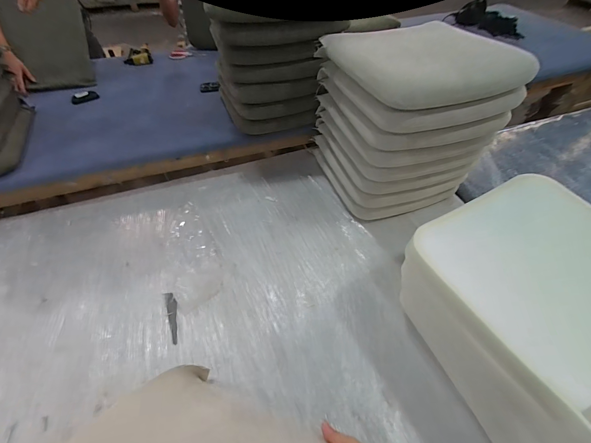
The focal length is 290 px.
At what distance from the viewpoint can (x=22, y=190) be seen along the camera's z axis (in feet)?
3.486

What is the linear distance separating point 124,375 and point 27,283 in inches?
17.91

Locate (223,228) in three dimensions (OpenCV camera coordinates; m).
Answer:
(-0.255, 0.024, 1.034)

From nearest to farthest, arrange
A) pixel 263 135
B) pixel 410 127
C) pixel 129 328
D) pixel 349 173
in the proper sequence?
1. pixel 410 127
2. pixel 129 328
3. pixel 349 173
4. pixel 263 135

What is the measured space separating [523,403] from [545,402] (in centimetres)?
4.3

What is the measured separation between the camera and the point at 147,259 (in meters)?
0.933

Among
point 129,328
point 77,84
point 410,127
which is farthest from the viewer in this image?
point 77,84

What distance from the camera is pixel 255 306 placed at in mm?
848

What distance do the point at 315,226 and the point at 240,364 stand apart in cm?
49.7

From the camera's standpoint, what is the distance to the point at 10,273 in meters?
0.906

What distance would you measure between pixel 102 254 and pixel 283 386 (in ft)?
2.289

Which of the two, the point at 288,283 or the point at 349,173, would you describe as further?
the point at 349,173

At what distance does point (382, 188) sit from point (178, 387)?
2.515ft

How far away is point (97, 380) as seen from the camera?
725 millimetres

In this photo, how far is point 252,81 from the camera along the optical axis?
102.3 centimetres

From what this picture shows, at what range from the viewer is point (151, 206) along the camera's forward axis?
109.8 cm

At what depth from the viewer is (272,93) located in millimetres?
1046

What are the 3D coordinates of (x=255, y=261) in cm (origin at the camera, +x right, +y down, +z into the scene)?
(-12.9, 12.9, 95.2)

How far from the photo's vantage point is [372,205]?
97.1 cm

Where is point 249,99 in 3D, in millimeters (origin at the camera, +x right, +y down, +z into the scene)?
(-167, -442, 1056)

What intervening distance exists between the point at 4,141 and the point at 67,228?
349 mm

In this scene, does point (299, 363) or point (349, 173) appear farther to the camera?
point (349, 173)

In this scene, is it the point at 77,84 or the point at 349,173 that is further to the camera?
the point at 77,84
